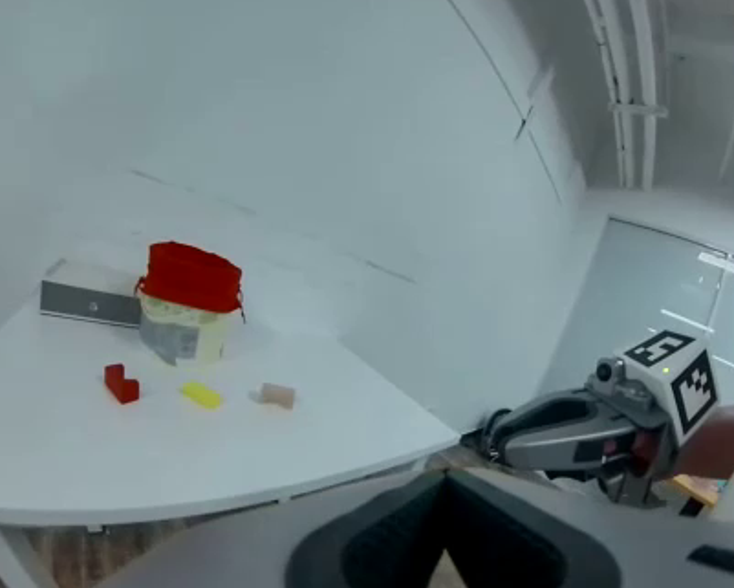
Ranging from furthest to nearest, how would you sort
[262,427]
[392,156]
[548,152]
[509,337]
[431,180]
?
[509,337] > [548,152] > [431,180] > [392,156] > [262,427]

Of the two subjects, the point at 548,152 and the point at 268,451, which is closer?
the point at 268,451

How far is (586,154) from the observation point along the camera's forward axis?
1842 millimetres

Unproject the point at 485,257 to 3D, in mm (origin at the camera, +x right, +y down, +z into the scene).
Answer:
(629, -214, 1401)

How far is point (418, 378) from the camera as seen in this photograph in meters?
1.347

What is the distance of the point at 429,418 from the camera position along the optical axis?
0.609 m

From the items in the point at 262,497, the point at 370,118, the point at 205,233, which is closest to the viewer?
the point at 262,497

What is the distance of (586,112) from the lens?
5.415 ft

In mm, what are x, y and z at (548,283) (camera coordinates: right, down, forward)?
(1486, -135, 1981)

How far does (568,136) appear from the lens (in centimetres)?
157.8

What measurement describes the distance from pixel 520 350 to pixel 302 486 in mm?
2183

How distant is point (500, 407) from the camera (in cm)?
207.9

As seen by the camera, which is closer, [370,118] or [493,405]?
[370,118]

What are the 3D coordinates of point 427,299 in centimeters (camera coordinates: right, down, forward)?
(27.0, 2.2, 123.7)

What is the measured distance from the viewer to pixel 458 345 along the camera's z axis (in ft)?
4.857

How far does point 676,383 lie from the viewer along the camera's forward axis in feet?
0.351

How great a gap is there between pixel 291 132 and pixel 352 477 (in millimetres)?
837

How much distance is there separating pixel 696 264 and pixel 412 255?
7.629 feet

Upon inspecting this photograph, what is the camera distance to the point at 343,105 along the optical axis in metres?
0.800

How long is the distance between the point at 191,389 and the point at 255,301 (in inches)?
16.90

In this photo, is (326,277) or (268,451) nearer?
(268,451)

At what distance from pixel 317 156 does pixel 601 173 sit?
8.721 ft

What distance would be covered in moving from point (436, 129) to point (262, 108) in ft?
2.085
